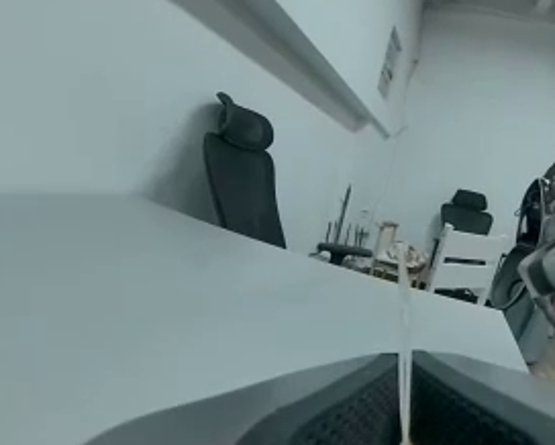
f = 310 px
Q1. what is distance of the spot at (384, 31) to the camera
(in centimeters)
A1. About 181 cm

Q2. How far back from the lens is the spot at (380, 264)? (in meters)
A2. About 2.10 m

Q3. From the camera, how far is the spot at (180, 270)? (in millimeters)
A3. About 485 mm

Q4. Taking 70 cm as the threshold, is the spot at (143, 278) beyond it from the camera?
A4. No

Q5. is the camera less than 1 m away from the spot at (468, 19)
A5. No

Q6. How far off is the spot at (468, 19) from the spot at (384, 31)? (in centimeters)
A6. About 140 cm

